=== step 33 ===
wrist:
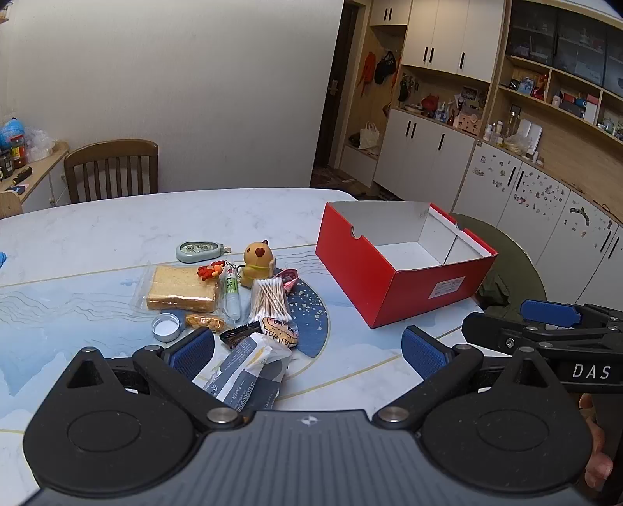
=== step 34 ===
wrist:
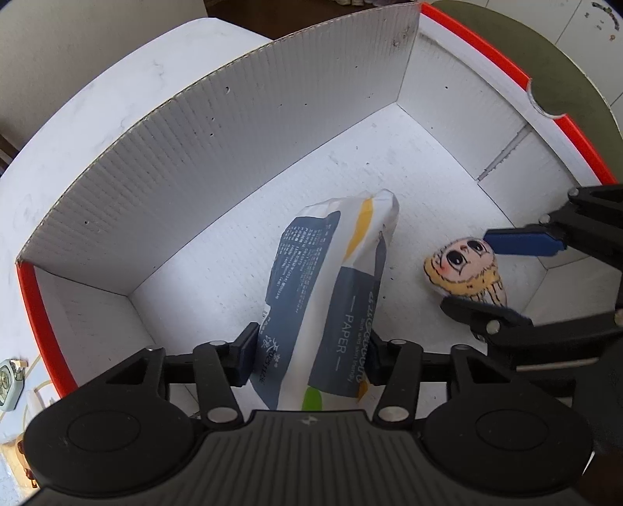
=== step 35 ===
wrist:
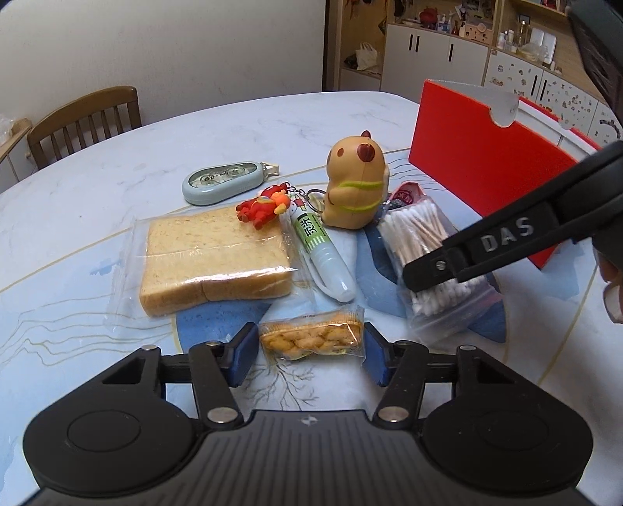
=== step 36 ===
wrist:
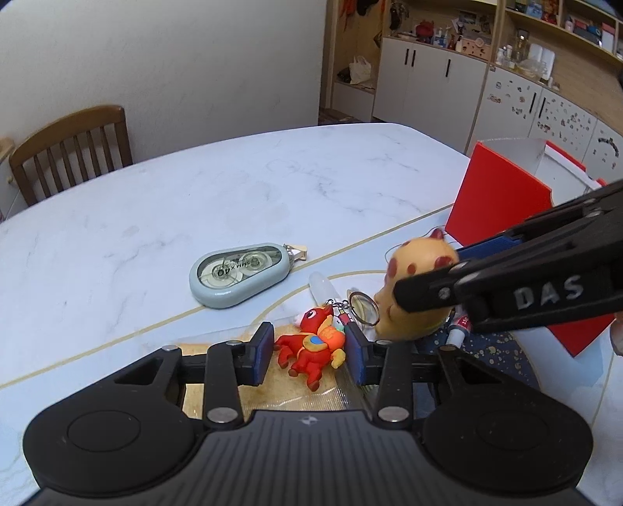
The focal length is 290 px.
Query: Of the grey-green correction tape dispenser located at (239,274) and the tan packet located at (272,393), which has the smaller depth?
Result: the tan packet
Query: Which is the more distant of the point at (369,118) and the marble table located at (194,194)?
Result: the point at (369,118)
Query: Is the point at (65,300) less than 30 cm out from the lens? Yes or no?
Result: yes
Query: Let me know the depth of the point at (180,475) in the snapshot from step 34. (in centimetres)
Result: 3.8 cm
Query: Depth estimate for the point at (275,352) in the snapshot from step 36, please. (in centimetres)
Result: 15.2 cm
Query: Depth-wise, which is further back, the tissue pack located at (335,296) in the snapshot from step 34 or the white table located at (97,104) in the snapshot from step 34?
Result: the white table
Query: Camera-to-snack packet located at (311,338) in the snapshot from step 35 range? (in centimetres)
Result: 13.8 cm
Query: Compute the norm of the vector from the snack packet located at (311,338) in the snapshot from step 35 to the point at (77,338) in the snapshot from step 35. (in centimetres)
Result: 16.5 cm
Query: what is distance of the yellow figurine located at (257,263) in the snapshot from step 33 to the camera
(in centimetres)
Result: 40.9 cm
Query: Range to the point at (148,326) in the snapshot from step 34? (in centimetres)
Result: 17.6 cm
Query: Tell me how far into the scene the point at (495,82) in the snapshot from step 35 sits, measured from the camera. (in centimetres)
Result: 135.3 cm
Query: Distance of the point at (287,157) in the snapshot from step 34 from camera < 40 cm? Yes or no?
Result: yes
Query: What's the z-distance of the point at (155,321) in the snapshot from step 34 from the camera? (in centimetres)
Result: 17.7 cm
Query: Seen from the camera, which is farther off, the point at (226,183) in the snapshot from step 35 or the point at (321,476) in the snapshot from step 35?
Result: the point at (226,183) in the snapshot from step 35
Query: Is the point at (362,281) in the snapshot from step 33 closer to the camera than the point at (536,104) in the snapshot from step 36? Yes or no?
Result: yes
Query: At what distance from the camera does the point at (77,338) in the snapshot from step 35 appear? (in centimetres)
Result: 15.1 cm
